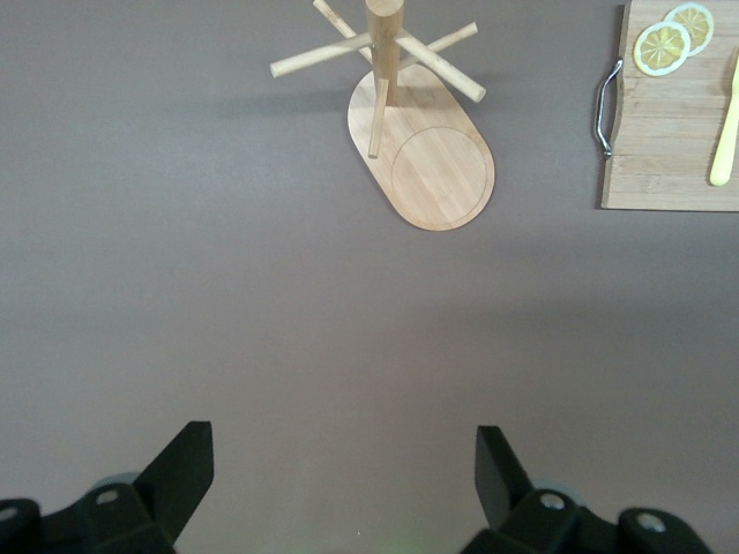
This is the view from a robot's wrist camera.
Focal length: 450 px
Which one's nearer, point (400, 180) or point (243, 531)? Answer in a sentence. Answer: Between point (243, 531) and point (400, 180), the nearer to the camera turns out to be point (400, 180).
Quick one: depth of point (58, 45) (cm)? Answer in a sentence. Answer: Measured from the camera, point (58, 45) is 55.1 centimetres away.
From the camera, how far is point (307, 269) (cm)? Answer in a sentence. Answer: Relative to the camera, point (307, 269) sits at a depth of 59.8 centimetres.
